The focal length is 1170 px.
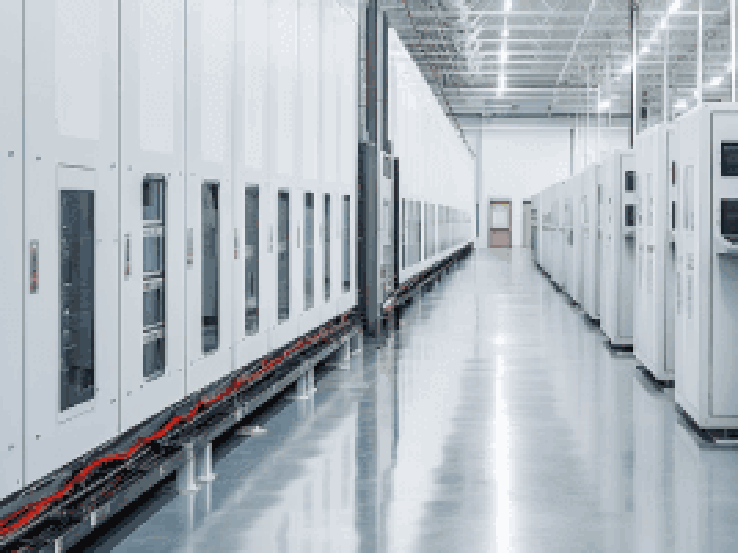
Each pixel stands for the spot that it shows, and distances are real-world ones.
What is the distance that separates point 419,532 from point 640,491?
4.88 ft

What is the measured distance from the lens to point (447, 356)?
12.9 meters

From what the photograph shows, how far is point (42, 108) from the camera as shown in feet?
14.0

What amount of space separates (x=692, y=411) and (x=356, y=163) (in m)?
5.22

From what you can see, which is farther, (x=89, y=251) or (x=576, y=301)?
(x=576, y=301)

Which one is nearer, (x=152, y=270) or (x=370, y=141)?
(x=152, y=270)

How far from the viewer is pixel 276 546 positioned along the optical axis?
5665 mm

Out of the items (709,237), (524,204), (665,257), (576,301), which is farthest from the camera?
(524,204)

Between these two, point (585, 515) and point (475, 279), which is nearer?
point (585, 515)

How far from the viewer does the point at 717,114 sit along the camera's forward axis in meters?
7.90

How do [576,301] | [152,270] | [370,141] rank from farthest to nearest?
[576,301] > [370,141] > [152,270]

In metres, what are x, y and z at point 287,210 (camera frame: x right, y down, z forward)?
(-0.59, -0.50, 8.75)

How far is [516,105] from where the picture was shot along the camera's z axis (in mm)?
41236

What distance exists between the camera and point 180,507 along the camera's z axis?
6.43m

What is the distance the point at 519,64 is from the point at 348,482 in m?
25.8

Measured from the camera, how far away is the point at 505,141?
41994 mm

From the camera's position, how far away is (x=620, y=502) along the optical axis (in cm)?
643

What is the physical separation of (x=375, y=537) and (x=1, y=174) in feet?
8.96

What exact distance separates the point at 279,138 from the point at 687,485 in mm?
3672

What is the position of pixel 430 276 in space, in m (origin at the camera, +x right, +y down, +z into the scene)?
(1.35, -0.02, 24.89)

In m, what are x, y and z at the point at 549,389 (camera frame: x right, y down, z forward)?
(1.62, 1.00, 10.47)

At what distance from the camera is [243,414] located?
7.53 metres

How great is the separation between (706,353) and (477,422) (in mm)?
1858
